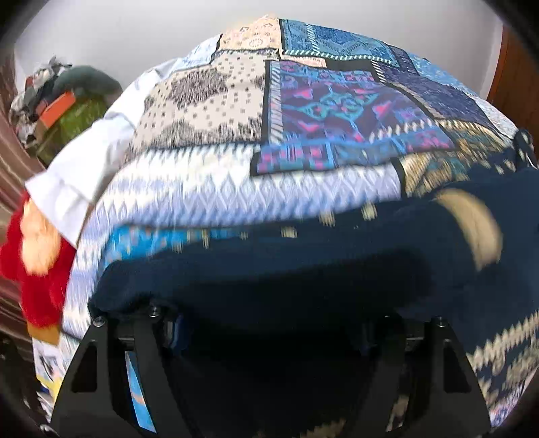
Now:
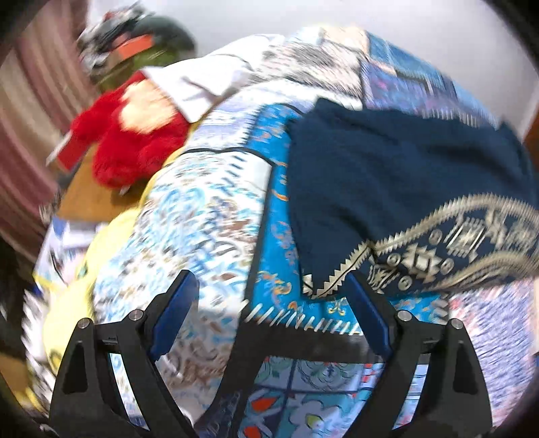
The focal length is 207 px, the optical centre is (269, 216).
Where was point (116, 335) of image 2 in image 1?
on the gripper
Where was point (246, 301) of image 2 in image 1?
out of view
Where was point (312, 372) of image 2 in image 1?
out of view
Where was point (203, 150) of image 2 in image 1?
[69, 332]
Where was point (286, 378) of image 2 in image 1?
out of view
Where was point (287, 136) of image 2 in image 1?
hidden
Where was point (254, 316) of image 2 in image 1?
out of view
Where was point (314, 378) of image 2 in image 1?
out of view
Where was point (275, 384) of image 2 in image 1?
out of view
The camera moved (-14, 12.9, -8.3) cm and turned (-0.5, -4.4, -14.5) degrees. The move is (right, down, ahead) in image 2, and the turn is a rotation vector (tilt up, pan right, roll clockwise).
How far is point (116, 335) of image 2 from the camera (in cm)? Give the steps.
Match in image 1: it moves with the camera, so can't triangulate
Depth by eye ≈ 5.3 cm
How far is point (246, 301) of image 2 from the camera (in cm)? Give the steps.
Match in image 1: out of view, so can't triangulate
Depth by eye ≈ 12.5 cm
